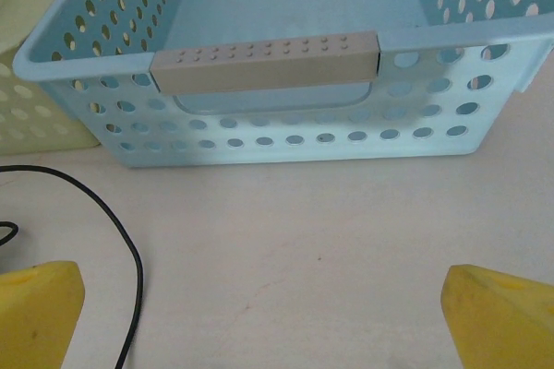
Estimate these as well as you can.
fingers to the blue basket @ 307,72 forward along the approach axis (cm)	6
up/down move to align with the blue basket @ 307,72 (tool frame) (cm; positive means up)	4
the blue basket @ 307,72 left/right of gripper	right
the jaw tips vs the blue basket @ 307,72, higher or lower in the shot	lower
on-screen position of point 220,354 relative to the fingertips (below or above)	below
